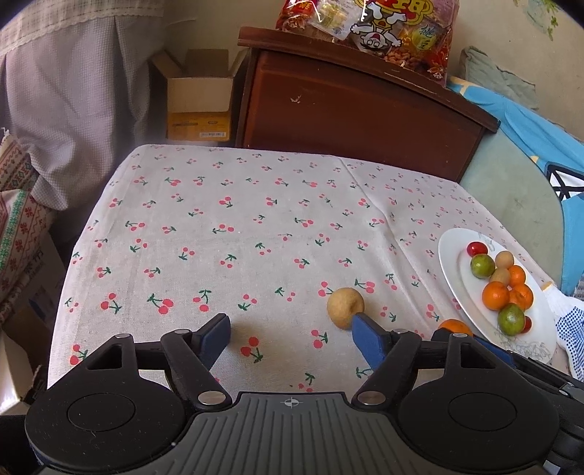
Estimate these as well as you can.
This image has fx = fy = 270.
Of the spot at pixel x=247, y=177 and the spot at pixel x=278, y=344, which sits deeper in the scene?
The spot at pixel x=247, y=177
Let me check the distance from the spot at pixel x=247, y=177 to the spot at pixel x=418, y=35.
45.8 centimetres
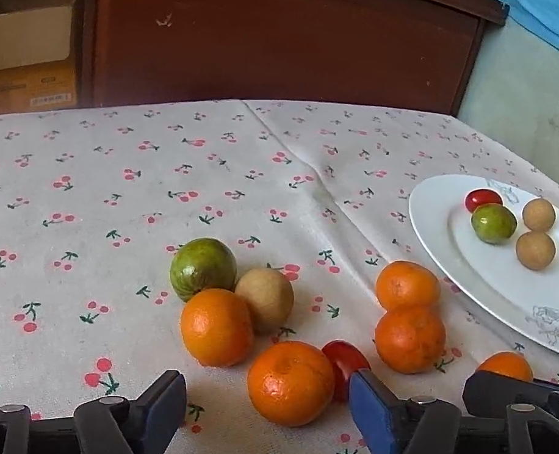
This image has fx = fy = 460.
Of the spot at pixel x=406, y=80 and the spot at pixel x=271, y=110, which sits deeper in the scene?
The spot at pixel x=406, y=80
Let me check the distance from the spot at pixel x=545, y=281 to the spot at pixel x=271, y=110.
26.9 centimetres
